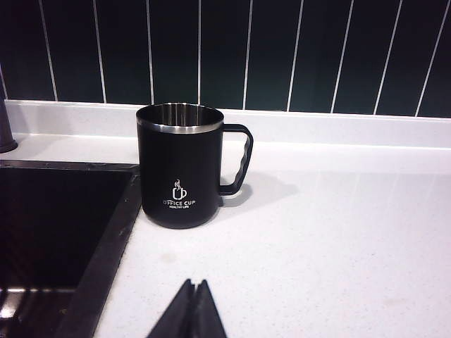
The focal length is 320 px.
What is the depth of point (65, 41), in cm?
49.2
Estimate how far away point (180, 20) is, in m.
0.487
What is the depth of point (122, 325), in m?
0.225
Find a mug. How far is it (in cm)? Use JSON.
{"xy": [179, 134], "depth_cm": 28.3}
